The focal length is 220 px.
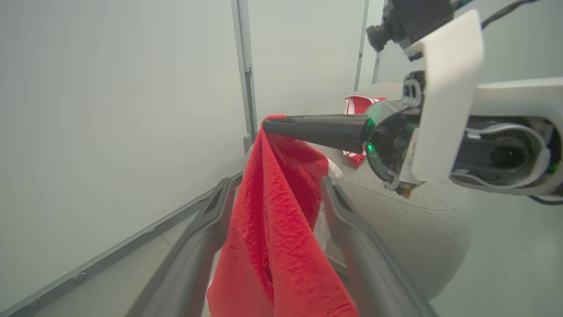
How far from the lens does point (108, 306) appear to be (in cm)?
56.6

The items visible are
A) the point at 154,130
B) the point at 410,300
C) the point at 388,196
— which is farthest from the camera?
the point at 154,130

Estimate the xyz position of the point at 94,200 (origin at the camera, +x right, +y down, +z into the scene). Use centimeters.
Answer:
(-51.0, 8.6, 56.2)

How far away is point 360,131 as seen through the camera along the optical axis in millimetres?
145

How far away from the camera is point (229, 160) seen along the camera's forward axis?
0.91 meters

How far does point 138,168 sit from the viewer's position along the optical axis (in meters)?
0.63

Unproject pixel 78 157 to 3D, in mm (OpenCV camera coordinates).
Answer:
(-505, -26, 509)

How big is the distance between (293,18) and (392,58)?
2.598 feet

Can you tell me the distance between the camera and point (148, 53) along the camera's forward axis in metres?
0.56

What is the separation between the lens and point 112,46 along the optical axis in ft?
1.63

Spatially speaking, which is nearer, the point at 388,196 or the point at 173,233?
the point at 388,196

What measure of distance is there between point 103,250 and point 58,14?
23.92 inches

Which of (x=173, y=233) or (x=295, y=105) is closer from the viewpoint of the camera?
(x=173, y=233)

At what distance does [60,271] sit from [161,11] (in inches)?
29.65

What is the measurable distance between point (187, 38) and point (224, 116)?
278 mm

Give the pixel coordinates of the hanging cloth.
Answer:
(273, 228)

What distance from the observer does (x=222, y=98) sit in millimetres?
790

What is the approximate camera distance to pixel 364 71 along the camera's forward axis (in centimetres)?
152.9
